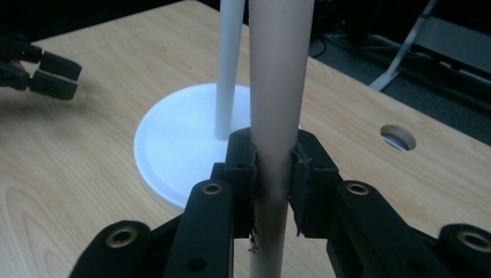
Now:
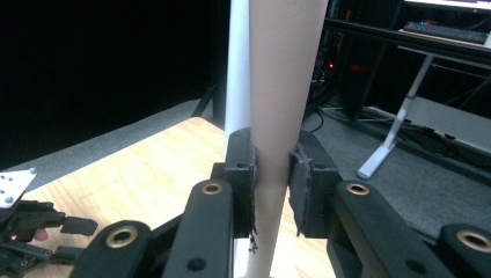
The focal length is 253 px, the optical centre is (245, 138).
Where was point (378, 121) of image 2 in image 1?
[383, 49]
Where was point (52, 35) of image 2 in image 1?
out of view
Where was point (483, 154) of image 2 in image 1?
[486, 86]
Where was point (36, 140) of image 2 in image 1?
hidden
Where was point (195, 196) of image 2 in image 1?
on the gripper
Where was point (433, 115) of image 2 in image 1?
[445, 37]
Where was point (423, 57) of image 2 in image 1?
out of view
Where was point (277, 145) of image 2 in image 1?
moved
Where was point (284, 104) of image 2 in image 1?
moved
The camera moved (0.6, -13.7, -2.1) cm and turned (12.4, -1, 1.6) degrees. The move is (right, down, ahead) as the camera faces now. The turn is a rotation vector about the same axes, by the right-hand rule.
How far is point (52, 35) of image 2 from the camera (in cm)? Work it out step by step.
Match in image 1: out of view, so can't triangulate
Depth ≈ 114.7 cm
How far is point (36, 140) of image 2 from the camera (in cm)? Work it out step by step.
Match in image 1: hidden, so can't triangulate
Depth ≈ 126.8 cm
